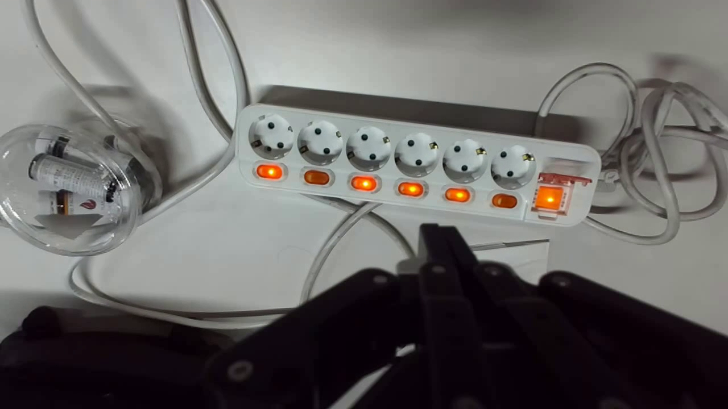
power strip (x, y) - x=388, y=180
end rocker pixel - x=269, y=171
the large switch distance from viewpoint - 371 millimetres.
